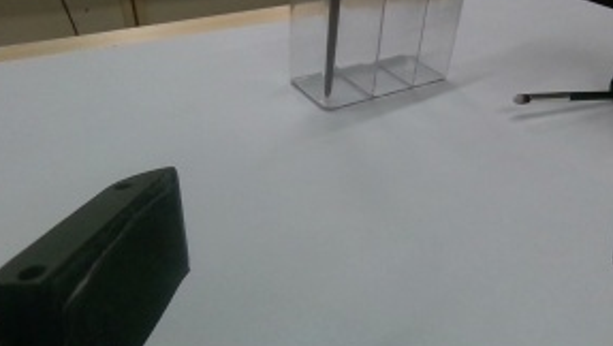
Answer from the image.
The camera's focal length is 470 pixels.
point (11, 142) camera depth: 302 mm.
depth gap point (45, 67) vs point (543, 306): 177 mm.
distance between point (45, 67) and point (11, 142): 105 mm.
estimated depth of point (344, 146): 305 mm.
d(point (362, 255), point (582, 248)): 119 mm.
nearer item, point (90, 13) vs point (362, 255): Point (362, 255).
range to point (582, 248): 234 mm.
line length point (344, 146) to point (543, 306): 153 mm.
